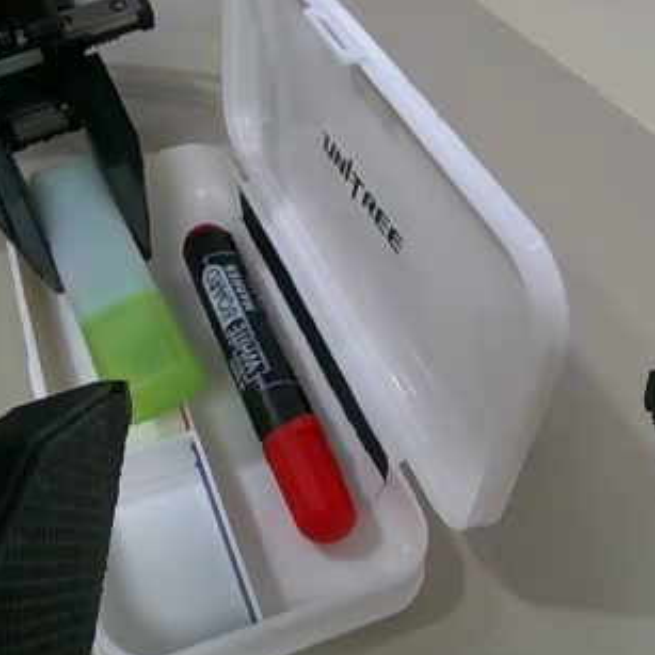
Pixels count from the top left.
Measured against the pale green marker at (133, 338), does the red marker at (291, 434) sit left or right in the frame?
right
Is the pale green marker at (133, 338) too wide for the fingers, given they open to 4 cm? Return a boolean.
False
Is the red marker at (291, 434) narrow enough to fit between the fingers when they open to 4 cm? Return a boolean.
True
